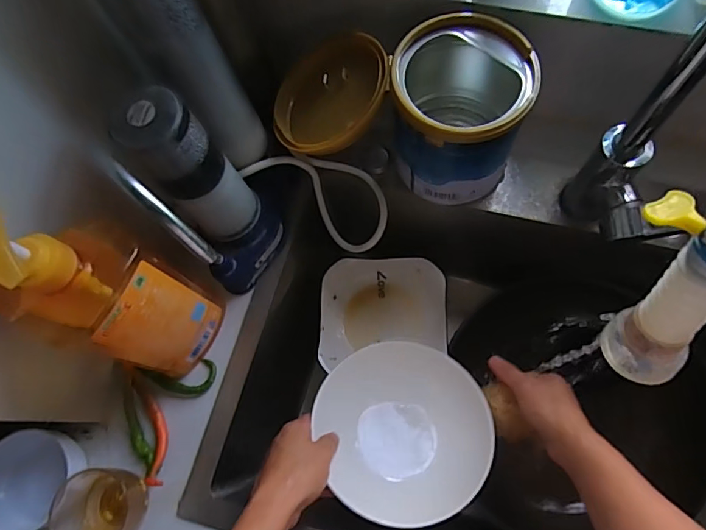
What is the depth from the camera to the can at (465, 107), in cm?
47.2
